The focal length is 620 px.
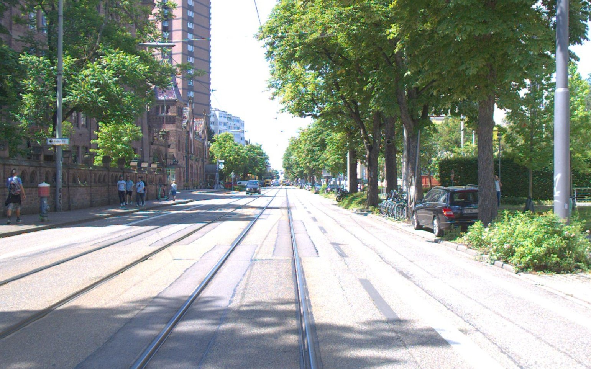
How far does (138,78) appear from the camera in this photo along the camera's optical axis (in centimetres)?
3402

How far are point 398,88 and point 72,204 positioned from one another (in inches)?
687

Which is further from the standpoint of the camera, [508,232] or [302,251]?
[302,251]

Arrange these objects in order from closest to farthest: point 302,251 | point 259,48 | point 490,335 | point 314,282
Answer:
1. point 490,335
2. point 314,282
3. point 302,251
4. point 259,48

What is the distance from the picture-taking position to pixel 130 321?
6.65m

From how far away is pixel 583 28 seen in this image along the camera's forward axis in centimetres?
1696

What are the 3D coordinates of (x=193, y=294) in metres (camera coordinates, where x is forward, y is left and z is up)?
(8.44, 1.38, -1.43)

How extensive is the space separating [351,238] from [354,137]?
28.7m

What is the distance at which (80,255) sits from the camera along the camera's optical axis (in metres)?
13.0

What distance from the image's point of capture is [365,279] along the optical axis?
9.90 metres

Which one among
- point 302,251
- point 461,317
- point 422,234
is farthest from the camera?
point 422,234

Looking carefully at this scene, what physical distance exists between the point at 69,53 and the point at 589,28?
2947 cm

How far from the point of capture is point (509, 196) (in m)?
38.0

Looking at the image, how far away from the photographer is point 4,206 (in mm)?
23931

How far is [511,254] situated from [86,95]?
26.8m

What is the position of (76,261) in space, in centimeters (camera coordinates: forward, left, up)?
(1191, 419, -141)

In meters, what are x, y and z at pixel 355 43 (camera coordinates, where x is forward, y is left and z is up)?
(25.18, -2.44, 5.50)

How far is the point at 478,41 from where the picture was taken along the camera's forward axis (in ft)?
47.6

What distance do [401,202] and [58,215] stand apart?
1514cm

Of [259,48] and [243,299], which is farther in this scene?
[259,48]

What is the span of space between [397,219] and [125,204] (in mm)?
20162

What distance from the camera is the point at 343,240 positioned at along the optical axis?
53.2 feet
